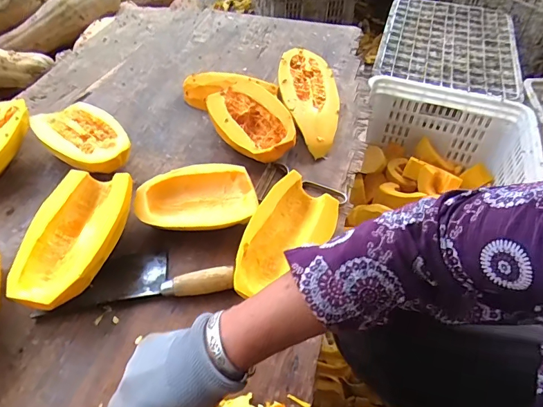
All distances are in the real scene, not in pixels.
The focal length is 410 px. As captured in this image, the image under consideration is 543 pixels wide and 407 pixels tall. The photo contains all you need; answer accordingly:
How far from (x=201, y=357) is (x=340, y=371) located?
0.33m

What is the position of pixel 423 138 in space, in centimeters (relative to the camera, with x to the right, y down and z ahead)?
(38.2, -16.3, 101.7)

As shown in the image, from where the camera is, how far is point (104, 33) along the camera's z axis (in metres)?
1.08

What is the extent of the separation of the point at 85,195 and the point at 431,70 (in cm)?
84.7

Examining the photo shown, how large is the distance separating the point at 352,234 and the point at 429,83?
0.75 metres

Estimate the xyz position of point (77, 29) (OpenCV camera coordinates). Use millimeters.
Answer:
(-610, -547, 1272)

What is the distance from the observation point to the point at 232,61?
0.94 meters

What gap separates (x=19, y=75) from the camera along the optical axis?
3.628ft

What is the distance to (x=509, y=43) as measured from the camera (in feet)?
3.63

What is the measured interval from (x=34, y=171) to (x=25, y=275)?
0.899 feet

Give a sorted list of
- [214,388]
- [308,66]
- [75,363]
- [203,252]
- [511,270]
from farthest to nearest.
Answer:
[308,66], [203,252], [75,363], [214,388], [511,270]

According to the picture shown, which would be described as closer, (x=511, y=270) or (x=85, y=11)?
(x=511, y=270)

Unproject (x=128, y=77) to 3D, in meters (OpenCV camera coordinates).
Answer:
(-0.321, -0.282, 0.909)

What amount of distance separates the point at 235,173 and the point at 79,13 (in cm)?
100.3

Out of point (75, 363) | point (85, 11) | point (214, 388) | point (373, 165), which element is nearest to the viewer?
point (214, 388)

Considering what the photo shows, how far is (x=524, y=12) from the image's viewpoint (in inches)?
49.48

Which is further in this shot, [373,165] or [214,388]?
[373,165]

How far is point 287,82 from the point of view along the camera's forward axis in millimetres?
784

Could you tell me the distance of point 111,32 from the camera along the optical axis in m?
1.08

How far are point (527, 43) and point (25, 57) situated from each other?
1.50 meters

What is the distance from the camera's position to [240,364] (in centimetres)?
31.4

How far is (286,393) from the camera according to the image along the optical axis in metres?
0.47

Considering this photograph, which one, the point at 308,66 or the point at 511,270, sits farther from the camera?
the point at 308,66
